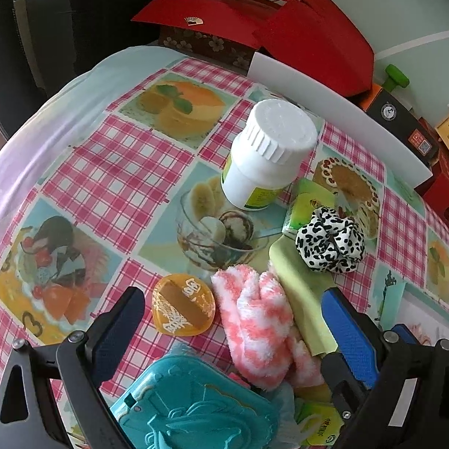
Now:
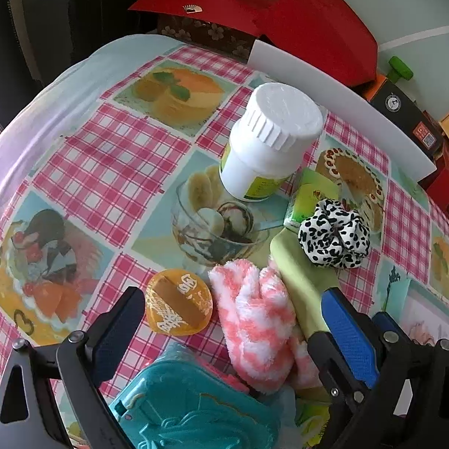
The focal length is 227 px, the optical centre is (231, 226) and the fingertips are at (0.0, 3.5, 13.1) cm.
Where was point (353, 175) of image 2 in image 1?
[349, 183]
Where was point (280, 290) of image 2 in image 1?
[278, 292]
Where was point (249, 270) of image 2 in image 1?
[249, 275]
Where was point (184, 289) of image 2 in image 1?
[189, 292]
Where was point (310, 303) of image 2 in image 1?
[307, 305]
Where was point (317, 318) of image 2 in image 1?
[315, 319]
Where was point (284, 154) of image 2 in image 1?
[281, 166]
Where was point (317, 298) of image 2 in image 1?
[315, 300]
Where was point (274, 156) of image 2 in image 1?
[272, 168]
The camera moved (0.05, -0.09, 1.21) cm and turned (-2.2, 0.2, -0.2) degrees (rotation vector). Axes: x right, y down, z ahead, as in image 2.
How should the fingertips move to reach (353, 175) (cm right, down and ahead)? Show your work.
In image 1: (349, 183)
Lens distortion: too large to triangulate
Depth ≈ 25.3 cm
Right of the camera ≈ 15.4 cm
Down from the camera ≈ -6.5 cm
From the fingertips = (right, down, depth) − fingertips = (15.4, -6.5, 25.3) − (0.0, 3.5, 13.1) = (15.4, -10.0, 12.2) cm
Between the fingers? no
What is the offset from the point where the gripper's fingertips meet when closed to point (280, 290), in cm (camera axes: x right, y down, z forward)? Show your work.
In image 1: (278, 292)
Lens distortion: small
With the camera's turn undone = (278, 292) rotated by (2.2, -0.2, 0.2) degrees = (276, 283)
Disparity in y = 283 − 290 = -7 px, too small to triangulate
Depth ≈ 13.1 cm
Right of the camera ≈ 2.9 cm
Down from the camera ≈ 3.9 cm
From the fingertips = (right, down, depth) − fingertips = (2.9, 3.9, 13.1) − (0.0, 3.5, 13.1) = (2.9, 0.4, 0.0) cm
Between the fingers? maybe
